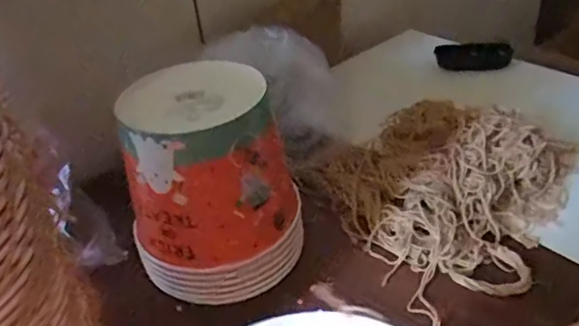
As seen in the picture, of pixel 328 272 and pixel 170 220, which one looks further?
pixel 328 272

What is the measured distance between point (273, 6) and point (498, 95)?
17.00 inches

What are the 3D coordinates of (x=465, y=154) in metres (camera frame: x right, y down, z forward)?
(0.188, -0.009, 0.589)

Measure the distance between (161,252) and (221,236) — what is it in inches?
2.59

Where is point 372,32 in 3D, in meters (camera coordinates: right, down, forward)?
(0.153, -0.238, 1.007)

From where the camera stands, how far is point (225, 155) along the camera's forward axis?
439mm

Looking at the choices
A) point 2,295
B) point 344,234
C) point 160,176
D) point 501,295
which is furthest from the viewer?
point 344,234

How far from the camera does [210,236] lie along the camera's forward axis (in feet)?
1.55

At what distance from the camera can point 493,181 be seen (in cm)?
56.9

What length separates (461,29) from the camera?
918 mm

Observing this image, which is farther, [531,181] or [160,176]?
[531,181]

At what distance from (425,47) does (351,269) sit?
0.62m

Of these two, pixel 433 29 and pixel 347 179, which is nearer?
pixel 347 179

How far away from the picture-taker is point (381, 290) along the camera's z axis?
515mm

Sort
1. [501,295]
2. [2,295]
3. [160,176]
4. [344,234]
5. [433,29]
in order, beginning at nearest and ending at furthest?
[2,295] → [160,176] → [501,295] → [344,234] → [433,29]

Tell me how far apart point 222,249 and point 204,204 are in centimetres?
4.7

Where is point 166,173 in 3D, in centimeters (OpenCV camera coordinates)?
(-9.9, 0.8, 44.5)

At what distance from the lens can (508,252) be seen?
20.51 inches

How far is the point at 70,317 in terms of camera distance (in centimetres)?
37.5

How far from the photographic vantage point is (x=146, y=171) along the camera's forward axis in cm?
45.2

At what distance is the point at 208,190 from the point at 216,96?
0.09 meters

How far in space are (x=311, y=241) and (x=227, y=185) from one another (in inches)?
5.43

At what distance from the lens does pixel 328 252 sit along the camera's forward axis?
551 mm
